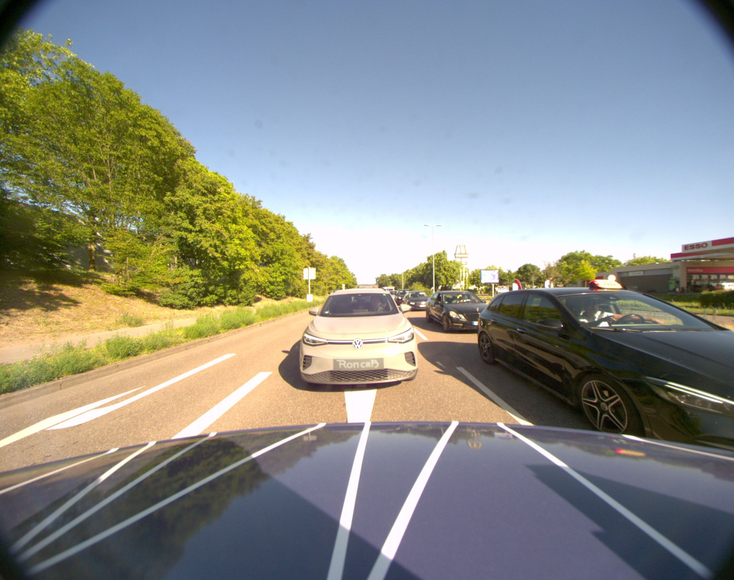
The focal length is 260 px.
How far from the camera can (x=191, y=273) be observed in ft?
47.9

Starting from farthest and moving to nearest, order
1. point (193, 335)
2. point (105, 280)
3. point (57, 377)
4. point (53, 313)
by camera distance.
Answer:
point (105, 280) → point (53, 313) → point (193, 335) → point (57, 377)

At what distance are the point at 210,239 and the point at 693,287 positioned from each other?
56409mm

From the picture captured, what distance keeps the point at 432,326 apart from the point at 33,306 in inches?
603

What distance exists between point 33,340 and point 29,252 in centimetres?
493

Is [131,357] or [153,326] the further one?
[153,326]

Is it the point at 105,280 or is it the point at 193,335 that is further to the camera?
the point at 105,280

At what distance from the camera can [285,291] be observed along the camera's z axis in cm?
3221

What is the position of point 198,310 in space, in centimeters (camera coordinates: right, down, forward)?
(-1051, 112, 1594)

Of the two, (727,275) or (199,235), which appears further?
(727,275)

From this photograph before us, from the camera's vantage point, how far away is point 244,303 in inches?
822

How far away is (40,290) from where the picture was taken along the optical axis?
10.6 m

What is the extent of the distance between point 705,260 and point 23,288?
2499 inches

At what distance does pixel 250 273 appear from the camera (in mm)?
20418

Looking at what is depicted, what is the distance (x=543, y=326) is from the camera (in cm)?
396

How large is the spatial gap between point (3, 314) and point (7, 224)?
412cm

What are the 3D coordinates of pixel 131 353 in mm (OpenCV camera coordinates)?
(-5504, 1400, 5983)

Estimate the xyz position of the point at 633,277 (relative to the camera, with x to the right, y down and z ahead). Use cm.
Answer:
(4197, -250, 4078)

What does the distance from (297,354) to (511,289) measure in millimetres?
70597

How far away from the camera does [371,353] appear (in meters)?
3.64

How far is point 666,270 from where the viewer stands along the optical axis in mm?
36240

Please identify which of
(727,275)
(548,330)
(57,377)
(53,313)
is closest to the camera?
(548,330)

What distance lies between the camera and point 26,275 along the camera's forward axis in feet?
36.7
